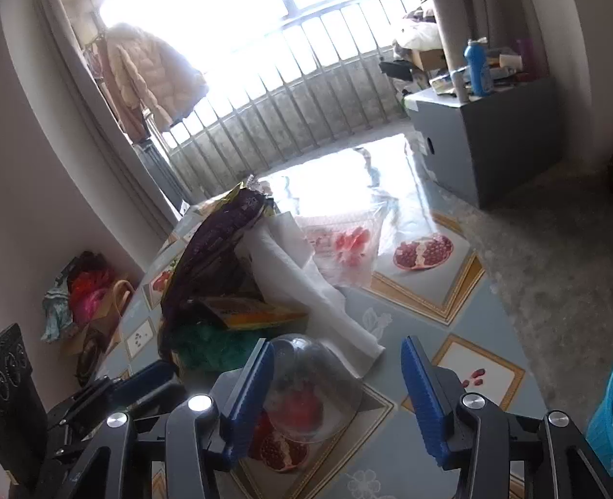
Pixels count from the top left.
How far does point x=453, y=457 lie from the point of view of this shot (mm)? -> 55
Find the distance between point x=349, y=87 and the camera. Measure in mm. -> 1999
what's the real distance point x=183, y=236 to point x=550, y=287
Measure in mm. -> 954
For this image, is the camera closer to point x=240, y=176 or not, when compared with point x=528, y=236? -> No.
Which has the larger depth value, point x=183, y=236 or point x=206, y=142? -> point x=206, y=142
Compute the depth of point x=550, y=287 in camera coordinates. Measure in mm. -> 593
